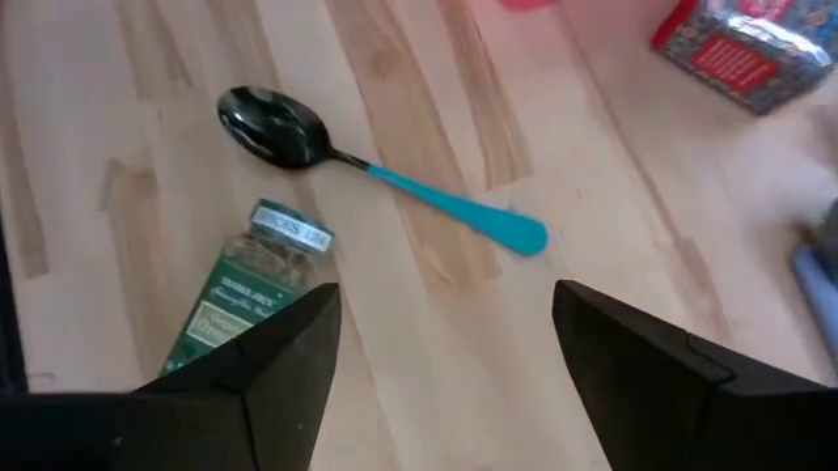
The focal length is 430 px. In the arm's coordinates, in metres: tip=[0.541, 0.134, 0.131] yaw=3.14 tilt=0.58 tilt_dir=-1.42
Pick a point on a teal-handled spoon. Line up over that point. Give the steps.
Teal-handled spoon: at (269, 122)
Going straight down, the gripper lands at: (459, 316)
Gap right in the picture ≈ -0.102 m
Gap up in the picture ≈ 0.104 m
Picture right, in the arm's axes = (cos(yaw), sin(yaw)) = (cos(3.14), sin(3.14)) = (-1.000, 0.002)
Picture up, in the arm's axes = (-sin(yaw), cos(yaw)) = (-0.002, -1.000)
Move = gap right · picture right + gap up · picture up = -0.102 · (-1.000, 0.002) + 0.104 · (-0.002, -1.000) = (0.102, -0.104) m
Goal = tip + move = (0.541, 0.134) + (0.102, -0.104) = (0.643, 0.030) m
Length of the move = √(0.102² + (-0.104)²) = 0.146 m
Lined up already (within 0.02 m)? 0.146 ≥ 0.02, so no
